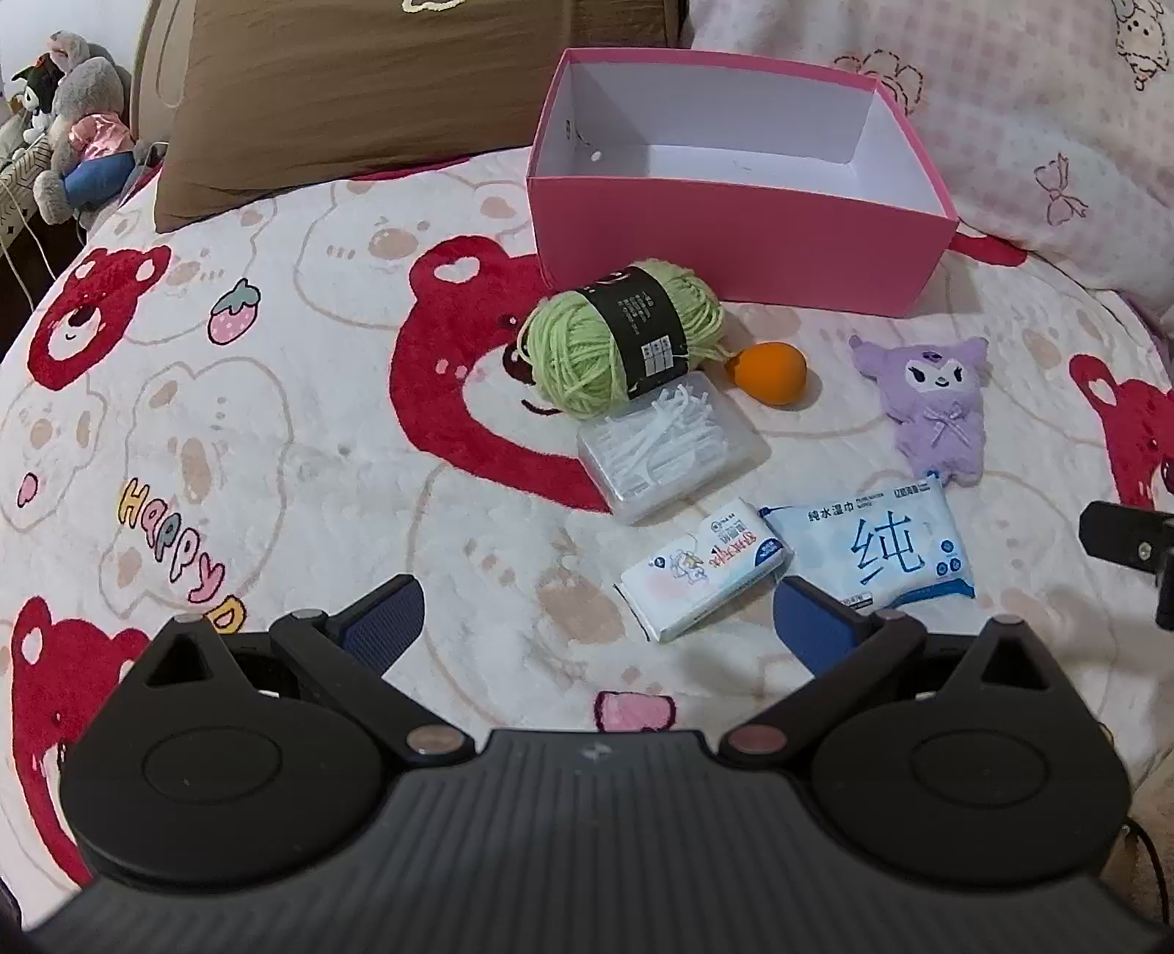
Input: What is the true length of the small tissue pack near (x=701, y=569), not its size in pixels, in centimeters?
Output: 8.3 centimeters
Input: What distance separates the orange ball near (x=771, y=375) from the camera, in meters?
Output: 0.327 meters
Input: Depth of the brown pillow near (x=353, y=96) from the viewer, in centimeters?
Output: 42.6 centimeters
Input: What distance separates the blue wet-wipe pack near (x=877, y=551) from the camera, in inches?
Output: 10.8 inches
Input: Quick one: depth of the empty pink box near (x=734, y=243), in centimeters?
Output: 32.9 centimeters
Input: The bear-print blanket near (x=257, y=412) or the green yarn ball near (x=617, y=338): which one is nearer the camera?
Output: the green yarn ball
